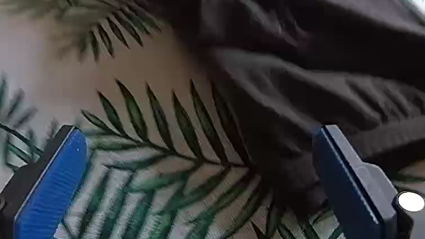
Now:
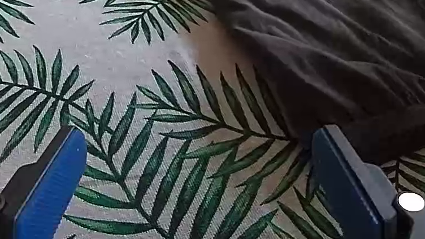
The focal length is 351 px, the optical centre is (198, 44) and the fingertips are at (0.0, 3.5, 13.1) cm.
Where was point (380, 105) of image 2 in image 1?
[351, 124]
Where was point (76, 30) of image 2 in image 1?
[24, 49]
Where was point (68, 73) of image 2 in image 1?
[13, 99]
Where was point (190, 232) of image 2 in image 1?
out of view
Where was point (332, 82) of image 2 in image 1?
[296, 100]
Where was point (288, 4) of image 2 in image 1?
[252, 8]
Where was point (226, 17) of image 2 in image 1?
[182, 27]
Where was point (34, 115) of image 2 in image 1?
out of view
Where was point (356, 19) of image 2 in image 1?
[329, 22]
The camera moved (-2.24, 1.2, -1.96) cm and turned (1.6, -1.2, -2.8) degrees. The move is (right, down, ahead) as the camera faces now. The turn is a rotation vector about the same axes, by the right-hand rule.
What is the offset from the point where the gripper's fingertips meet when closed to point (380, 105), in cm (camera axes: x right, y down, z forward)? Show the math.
Match in image 1: (351, 124)
Lens distortion: significant, but it mostly cancels in the depth
Corrected for the turn = (351, 124) rotated by (-1.6, 1.2, 2.8) degrees = (357, 143)
Parallax in y = 143 − 105 = 38 px
Pixels from centre = 143 − 44 = 99 px
Depth = (focal length × move down − pixels from centre × move ahead) ÷ parallax = (351 × 1.2 − 99 × (-1.96)) ÷ 38 = (421.2 − (-194.04)) ÷ 38 = 615.24 ÷ 38 = 16.2 cm
Right of the camera ≈ 9.4 cm
Down from the camera ≈ 3.2 cm
From the fingertips = (right, down, depth) − fingertips = (9.4, 3.2, 16.2) − (0.0, 3.5, 13.1) = (9.4, -0.3, 3.1) cm
Would closing now pinch that exact spot? no
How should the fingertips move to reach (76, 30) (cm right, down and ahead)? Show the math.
Match in image 1: (24, 49)
Lens distortion: too large to triangulate
Depth by eye ≈ 20.6 cm
Right of the camera ≈ -7.5 cm
Down from the camera ≈ -0.8 cm
From the fingertips = (right, down, depth) − fingertips = (-7.5, -0.8, 20.6) − (0.0, 3.5, 13.1) = (-7.5, -4.3, 7.5) cm
Would closing now pinch that exact spot? no
